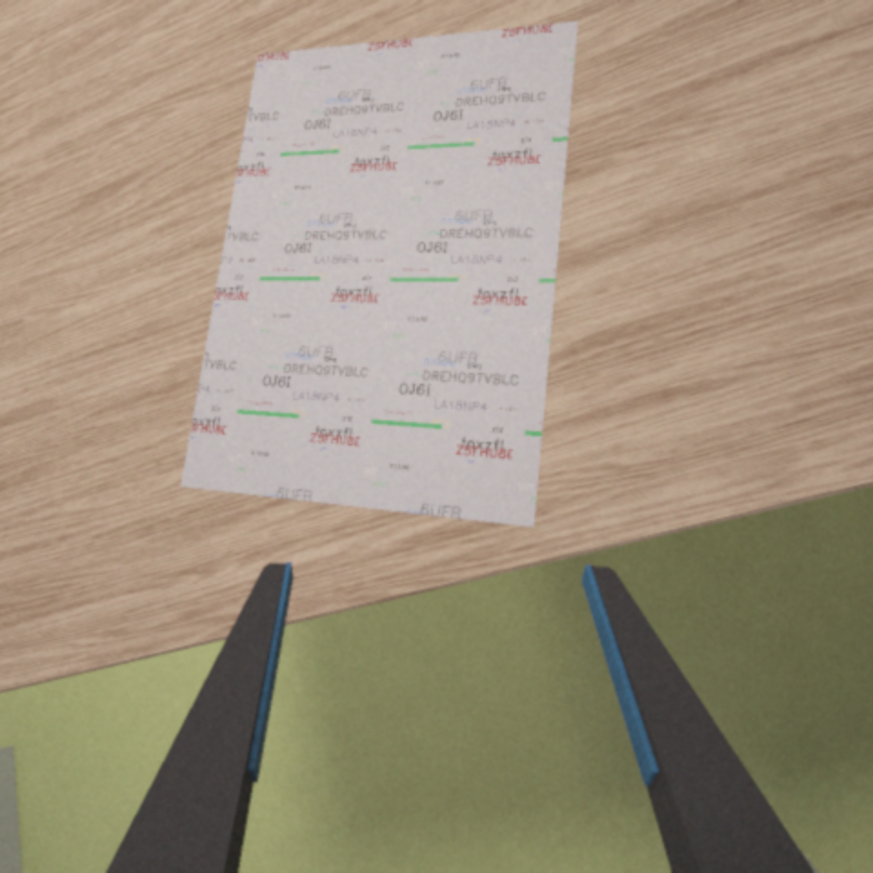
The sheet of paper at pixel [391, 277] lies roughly 26.1 cm from the fingertips.
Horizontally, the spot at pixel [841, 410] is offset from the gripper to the right.
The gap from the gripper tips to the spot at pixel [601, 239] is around 26.5 cm.
